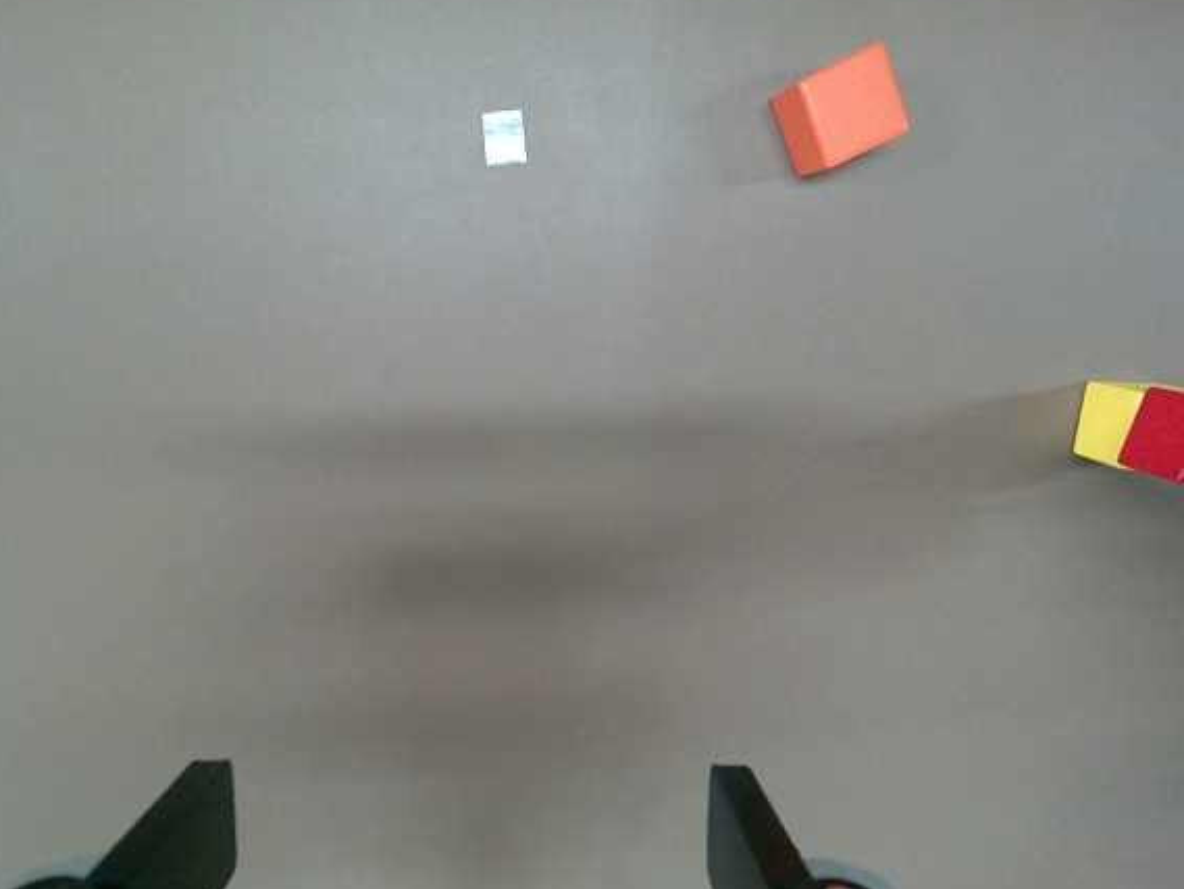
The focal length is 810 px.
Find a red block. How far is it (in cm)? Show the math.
Position in the image: (835, 115)
Edge pixels: (822, 72), (862, 152)
Span in the image = sqrt((862 - 822)^2 + (152 - 72)^2) = 89 px
True span: about 5.0 cm
Distance = focal length * true span / span in the image = 810 * 5.0 / 89 = 45.5 cm
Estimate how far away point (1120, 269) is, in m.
0.516
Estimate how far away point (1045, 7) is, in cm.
47.3
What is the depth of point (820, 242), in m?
0.508
